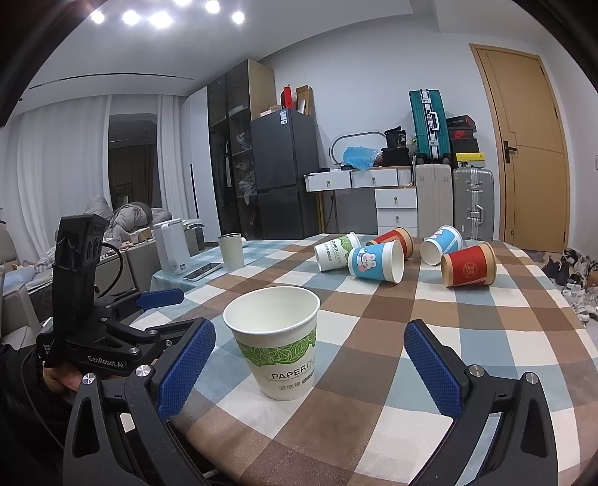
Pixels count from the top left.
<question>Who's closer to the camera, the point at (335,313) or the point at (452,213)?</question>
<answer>the point at (335,313)</answer>
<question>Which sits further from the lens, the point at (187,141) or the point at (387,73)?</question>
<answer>the point at (187,141)</answer>
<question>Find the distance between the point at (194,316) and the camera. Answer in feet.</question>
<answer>1.1 ft</answer>
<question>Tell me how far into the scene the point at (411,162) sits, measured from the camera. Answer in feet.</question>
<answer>5.4 ft</answer>
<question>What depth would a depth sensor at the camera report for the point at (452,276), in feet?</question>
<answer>1.0 ft</answer>
